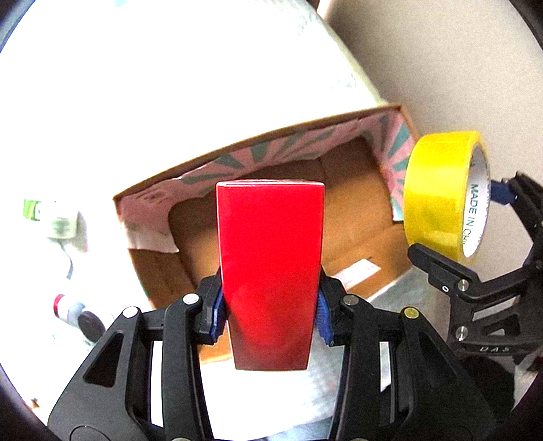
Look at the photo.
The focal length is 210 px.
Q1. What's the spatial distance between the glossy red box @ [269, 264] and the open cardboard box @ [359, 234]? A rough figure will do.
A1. Roughly 23 cm in a straight line.

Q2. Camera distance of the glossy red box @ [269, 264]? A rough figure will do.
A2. Its depth is about 8 cm.

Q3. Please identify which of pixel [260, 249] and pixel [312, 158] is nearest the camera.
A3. It's pixel [260, 249].

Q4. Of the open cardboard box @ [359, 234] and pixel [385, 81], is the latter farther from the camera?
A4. Yes

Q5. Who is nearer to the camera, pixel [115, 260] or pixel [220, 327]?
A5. Pixel [220, 327], I think.

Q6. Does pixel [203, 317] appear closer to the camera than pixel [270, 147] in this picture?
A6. Yes

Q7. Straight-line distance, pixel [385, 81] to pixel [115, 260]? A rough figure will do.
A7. My estimate is 70 cm.

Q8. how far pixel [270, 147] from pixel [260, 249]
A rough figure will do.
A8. Just about 13 cm.

